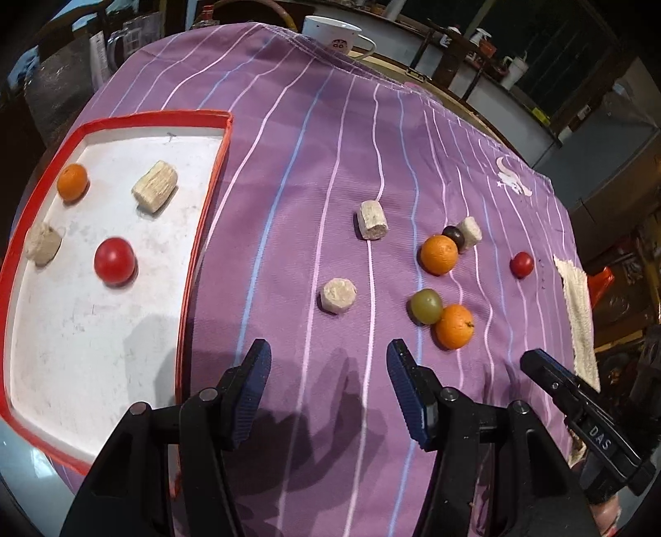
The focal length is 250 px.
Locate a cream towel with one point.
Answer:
[578, 313]

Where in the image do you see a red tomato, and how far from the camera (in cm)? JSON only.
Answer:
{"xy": [521, 264], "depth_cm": 25.1}

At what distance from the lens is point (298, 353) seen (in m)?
0.156

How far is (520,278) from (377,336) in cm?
23.4

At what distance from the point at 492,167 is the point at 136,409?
0.560m

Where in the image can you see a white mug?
(337, 35)

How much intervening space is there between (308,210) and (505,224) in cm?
29.5

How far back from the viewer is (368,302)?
18.7 centimetres

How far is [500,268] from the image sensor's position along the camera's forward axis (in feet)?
0.843

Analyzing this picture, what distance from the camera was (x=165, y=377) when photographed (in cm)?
12.4

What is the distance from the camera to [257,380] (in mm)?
100

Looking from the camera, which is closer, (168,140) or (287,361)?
(287,361)

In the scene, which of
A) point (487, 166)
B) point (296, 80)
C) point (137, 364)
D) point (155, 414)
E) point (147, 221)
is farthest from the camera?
point (487, 166)

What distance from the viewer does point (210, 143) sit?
0.204 meters

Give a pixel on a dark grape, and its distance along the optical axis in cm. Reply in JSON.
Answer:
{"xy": [453, 234], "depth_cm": 21.7}

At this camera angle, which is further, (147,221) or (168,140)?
(168,140)

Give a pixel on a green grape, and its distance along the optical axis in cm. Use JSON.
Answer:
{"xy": [425, 305], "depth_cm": 18.0}

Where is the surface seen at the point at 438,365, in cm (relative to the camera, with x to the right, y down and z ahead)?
(8.8, 7.0, 18.2)

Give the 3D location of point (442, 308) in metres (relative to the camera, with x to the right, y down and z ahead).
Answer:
(0.088, 0.024, 0.184)

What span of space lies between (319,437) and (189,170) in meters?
0.233

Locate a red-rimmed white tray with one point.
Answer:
[206, 181]

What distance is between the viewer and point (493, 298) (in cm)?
23.0

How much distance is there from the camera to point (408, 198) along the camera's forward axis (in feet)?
0.778
